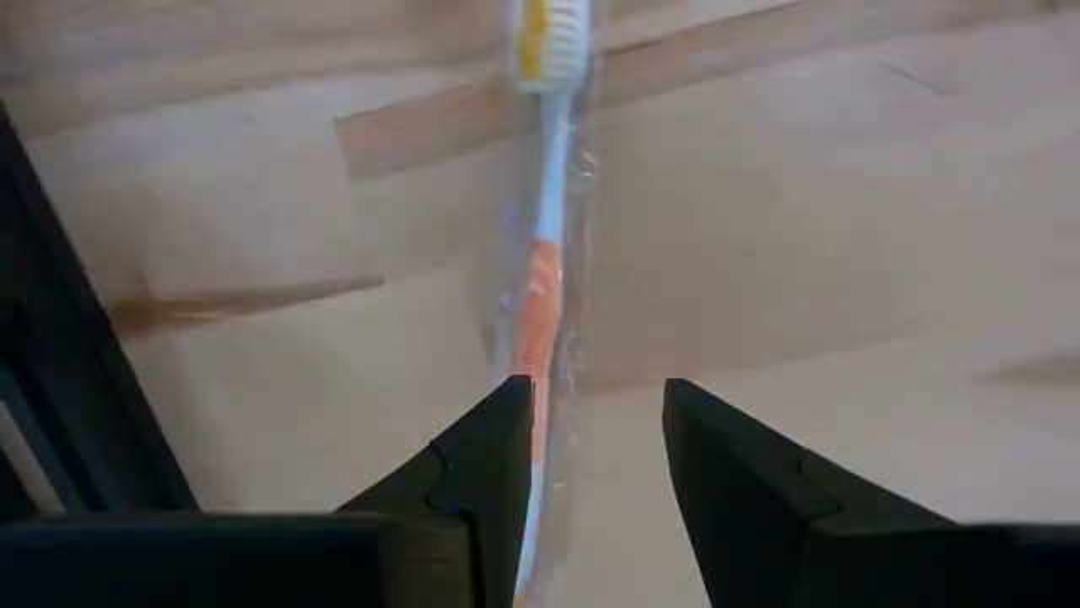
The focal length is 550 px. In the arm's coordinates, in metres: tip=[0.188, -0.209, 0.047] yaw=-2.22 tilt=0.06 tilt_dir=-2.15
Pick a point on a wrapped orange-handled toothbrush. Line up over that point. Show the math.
Wrapped orange-handled toothbrush: pixel (540, 254)
Going straight down, the gripper lands at: (570, 320)
Offset right in the picture: about -0.008 m
Offset up in the picture: about 0.018 m
Picture right, in the arm's axes = (cos(yaw), sin(yaw)) = (cos(-2.22), sin(-2.22)) = (-0.605, -0.797)
Picture up, in the arm's axes = (-sin(yaw), cos(yaw)) = (0.797, -0.605)
Move = offset right * picture right + offset up * picture up = -0.008 * (-0.605, -0.797) + 0.018 * (0.797, -0.605) = (0.019, -0.005) m
Goal = tip + move = (0.188, -0.209) + (0.019, -0.005) = (0.207, -0.214) m
Distance to move = sqrt(0.019^2 + (-0.005)^2) = 0.01965 m
Already lined up (within 0.02 m)? 0.01965 < 0.02, so yes
